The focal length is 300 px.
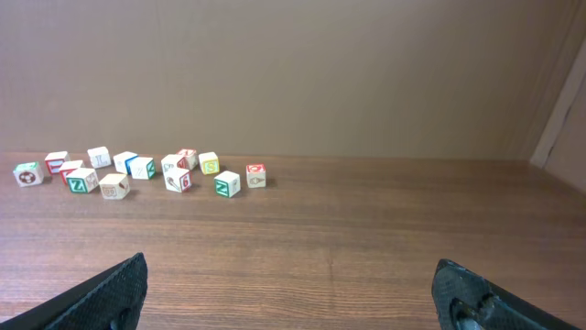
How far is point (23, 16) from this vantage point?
514 millimetres

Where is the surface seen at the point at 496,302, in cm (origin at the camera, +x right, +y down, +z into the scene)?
(4.7, 3.2, 6.7)

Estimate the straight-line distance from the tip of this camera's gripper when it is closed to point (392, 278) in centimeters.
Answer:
28.2

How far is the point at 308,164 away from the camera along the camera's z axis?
0.59 meters

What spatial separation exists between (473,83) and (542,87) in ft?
0.45

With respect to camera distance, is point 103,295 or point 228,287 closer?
point 103,295

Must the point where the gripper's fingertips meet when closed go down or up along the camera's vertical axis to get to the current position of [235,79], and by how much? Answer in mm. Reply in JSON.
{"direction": "up", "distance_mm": 196}

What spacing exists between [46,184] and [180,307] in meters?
0.38

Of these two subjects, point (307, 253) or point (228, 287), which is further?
point (307, 253)

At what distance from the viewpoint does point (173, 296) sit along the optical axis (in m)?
0.30

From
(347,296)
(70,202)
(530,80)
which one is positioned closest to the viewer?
(347,296)

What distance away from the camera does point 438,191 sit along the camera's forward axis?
0.51 meters

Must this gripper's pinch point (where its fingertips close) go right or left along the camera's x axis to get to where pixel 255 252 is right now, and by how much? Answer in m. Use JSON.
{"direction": "left", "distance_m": 0.043}

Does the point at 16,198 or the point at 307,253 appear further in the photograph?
the point at 16,198

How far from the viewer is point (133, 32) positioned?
20.76 inches

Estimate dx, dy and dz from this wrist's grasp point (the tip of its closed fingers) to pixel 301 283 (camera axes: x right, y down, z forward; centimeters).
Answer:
(1.3, 9.6, 23.0)

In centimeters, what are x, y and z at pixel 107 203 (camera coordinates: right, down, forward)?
(-28.1, 6.1, 45.3)

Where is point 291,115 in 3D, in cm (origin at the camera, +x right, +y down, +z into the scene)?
(0.3, -9.7, 59.6)

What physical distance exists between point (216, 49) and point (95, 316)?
53.8cm

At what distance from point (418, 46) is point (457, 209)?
299mm

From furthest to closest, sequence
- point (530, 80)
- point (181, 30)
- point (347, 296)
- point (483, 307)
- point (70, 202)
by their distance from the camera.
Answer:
point (530, 80) → point (181, 30) → point (70, 202) → point (347, 296) → point (483, 307)

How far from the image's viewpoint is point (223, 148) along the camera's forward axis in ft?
2.06

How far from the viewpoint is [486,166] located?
0.60 meters

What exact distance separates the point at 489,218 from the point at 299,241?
0.959 feet

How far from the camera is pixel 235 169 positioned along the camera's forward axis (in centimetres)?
57.1

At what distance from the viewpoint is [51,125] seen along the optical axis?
601mm

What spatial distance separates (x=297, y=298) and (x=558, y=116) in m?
0.64
